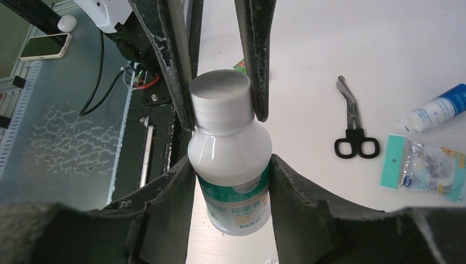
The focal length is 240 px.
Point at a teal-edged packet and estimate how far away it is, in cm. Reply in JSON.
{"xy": [422, 167], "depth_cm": 31.0}
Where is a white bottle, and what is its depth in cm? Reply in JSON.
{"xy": [230, 143], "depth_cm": 10.8}
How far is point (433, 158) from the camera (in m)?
0.307
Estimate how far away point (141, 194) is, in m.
0.085
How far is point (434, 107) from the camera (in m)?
0.318
